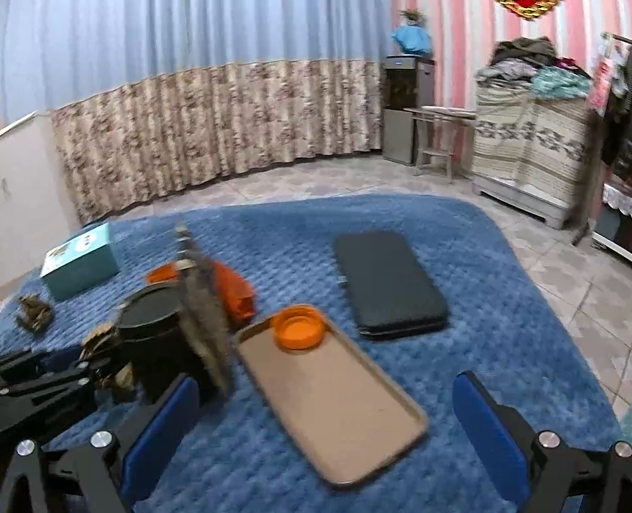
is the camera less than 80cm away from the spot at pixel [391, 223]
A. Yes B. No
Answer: A.
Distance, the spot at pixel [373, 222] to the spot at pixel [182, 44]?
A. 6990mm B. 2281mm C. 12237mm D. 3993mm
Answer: B.
